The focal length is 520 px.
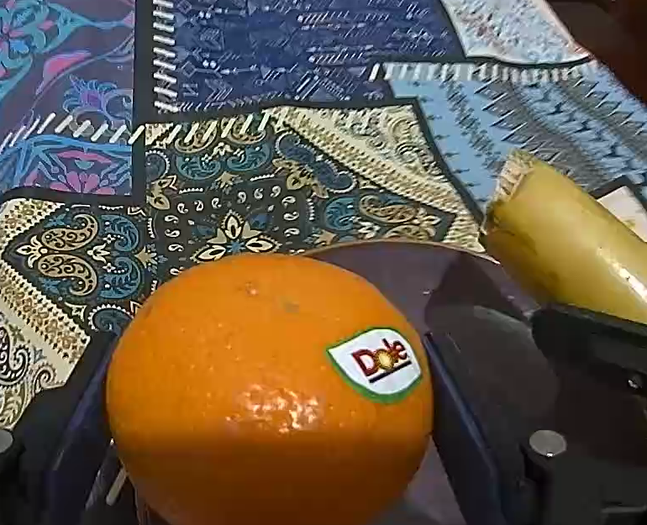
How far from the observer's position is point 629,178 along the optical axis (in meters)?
0.251

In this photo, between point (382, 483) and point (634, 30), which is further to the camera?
point (634, 30)

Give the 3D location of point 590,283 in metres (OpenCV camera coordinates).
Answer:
(0.077, 0.008, 0.135)

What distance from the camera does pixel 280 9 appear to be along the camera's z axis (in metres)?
0.312

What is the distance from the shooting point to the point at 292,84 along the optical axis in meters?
0.286

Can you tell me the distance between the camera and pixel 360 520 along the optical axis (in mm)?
85

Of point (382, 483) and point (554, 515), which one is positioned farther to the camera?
point (382, 483)

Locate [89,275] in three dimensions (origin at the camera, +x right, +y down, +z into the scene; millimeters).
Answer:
(-97, 7, 201)

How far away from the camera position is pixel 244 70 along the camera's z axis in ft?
0.938

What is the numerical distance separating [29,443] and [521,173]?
14.7 cm

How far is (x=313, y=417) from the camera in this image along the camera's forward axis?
0.078m

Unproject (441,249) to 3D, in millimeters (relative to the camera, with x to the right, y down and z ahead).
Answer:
(53, -5, 229)

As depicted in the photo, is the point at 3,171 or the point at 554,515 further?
the point at 3,171

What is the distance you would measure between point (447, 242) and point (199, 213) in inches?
4.65

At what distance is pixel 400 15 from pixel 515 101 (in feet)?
0.327

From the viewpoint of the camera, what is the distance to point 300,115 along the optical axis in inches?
10.83

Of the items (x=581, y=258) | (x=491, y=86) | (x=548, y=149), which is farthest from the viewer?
(x=491, y=86)

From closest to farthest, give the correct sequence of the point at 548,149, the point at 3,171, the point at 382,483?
the point at 382,483 → the point at 3,171 → the point at 548,149

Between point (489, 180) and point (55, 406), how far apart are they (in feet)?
0.802

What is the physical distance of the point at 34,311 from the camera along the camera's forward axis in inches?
7.16

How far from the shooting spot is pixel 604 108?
312mm

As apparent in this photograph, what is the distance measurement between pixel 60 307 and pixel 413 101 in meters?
0.226

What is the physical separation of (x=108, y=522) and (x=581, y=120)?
33.6 cm
